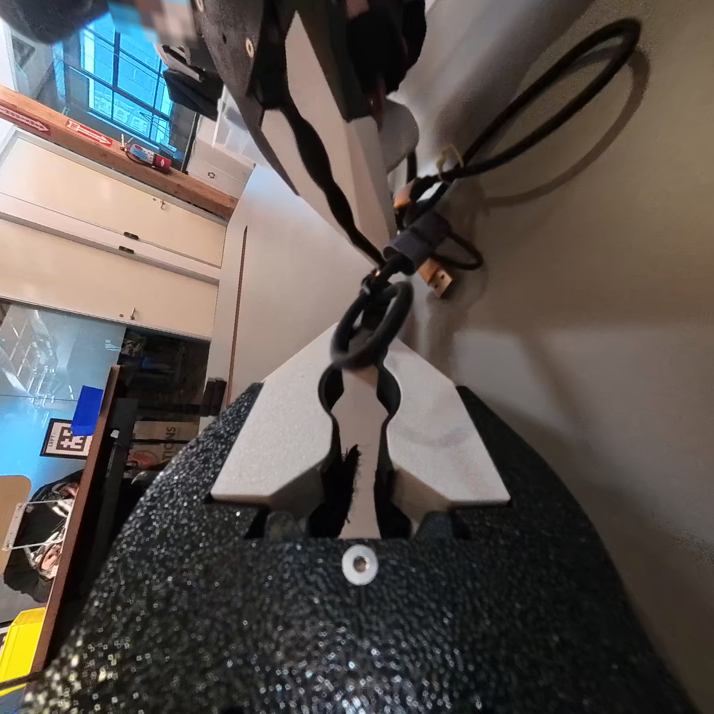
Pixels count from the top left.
Checking: how far is point <20, 238> from my camera right now?
317.7 centimeters
Give the 3D distance separating point <182, 420> and point <46, 390>.
122.2 centimeters
Report the depth value at point <182, 420>.
360.6 centimeters
Is point <656, 428> in front of point <46, 390>, as seen from the camera? Return a boolean.
True
What is the direct line distance between point <357, 442> and point <220, 346>?
45.3 centimeters
